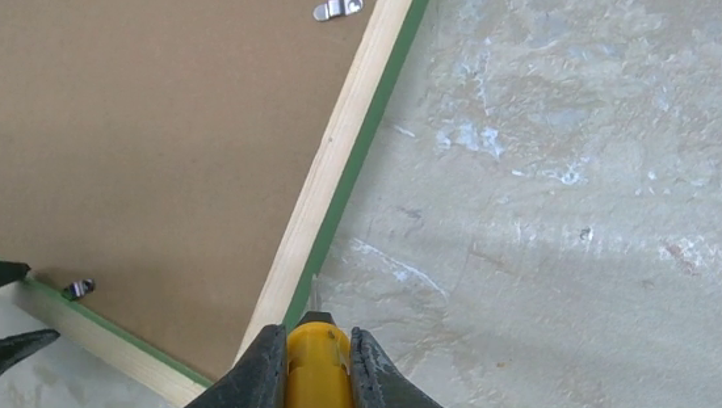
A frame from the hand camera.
Going by depth from the camera, is the spot at pixel [205, 134] the nearer one relative to the spot at pixel [425, 402]?
no
How far back from the lens is the spot at pixel [290, 226]? A rough figure will do. Use a full sentence.
The distance from the camera to the spot at pixel [290, 226] comes out to 26 cm.
Range to the spot at pixel [369, 358]? A rough figure will do. Use a full sentence.
In this image, the depth of the spot at pixel [369, 358] is roughly 11 cm.
What depth would a depth sensor at the camera report for the spot at pixel [663, 297]? A rough figure will do. Use a full sentence.
The spot at pixel [663, 297] appears at a camera distance of 22 cm.
Next, the distance between the spot at pixel [205, 134] and the spot at pixel [369, 358]. A rough figure will do. Use a full sentence.
Between the spot at pixel [205, 134] and the spot at pixel [369, 358], the distance is 20 cm.
How far back from the lens is the spot at pixel [470, 183]? A rough figure will do. Use a full sentence.
The camera sees the spot at pixel [470, 183] at a depth of 25 cm.
What's the distance from my viewpoint to the spot at pixel [208, 315]? A rough figure will do. Use a full sentence.
Relative to the camera, the spot at pixel [208, 315] sits at a depth of 27 cm.
